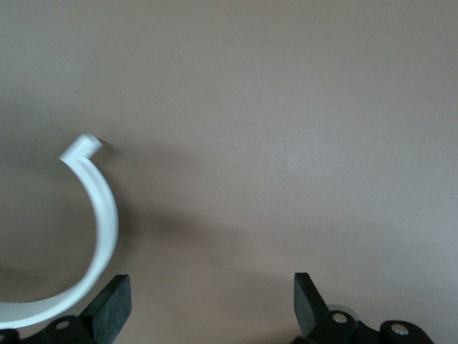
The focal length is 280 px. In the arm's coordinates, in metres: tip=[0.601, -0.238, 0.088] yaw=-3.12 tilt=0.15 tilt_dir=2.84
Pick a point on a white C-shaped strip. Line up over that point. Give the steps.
White C-shaped strip: pixel (16, 315)
Spot straight below the gripper: (205, 229)
Offset right in the picture ≈ -0.159 m
Offset up in the picture ≈ -0.060 m
Picture right, in the arm's axes = (cos(yaw), sin(yaw)) = (cos(-3.12), sin(-3.12)) = (-1.000, -0.022)
Picture up, in the arm's axes = (-sin(yaw), cos(yaw)) = (0.022, -1.000)
Move = offset right × picture right + offset up × picture up = -0.159 × (-1.000, -0.022) + (-0.060) × (0.022, -1.000) = (0.158, 0.063) m
Goal = tip + move = (0.601, -0.238) + (0.158, 0.063) = (0.759, -0.175) m
Distance to move = √(0.158² + 0.063²) = 0.170 m
Already lined up (within 0.02 m)? 0.170 ≥ 0.02, so no
